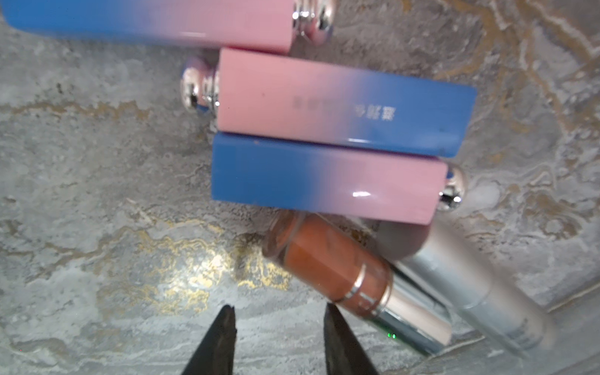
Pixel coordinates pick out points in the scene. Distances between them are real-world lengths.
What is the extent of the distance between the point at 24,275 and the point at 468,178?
0.184 metres

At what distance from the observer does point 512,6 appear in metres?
0.082

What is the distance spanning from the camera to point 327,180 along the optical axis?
0.244 feet

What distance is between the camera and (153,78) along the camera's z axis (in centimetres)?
7.7

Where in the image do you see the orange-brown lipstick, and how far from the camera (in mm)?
(325, 262), 84 mm

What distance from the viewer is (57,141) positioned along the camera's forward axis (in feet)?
0.265

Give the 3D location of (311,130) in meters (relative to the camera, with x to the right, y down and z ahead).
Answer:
(0.003, -0.015, 0.069)

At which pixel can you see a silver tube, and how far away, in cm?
[481, 296], 9.4 cm

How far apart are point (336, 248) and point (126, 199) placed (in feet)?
0.260

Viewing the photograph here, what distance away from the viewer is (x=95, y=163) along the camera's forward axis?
3.34 inches

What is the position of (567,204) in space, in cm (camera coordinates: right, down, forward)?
(10.8, 0.6, 11.1)

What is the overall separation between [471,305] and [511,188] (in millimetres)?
46

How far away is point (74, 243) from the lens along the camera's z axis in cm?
9.5

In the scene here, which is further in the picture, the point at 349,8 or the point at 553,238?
the point at 553,238

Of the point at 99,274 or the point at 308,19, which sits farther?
the point at 99,274

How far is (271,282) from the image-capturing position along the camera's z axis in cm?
11.1

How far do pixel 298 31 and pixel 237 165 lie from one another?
37 millimetres

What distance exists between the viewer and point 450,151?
7.5cm

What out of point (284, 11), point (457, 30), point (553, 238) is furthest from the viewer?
point (553, 238)
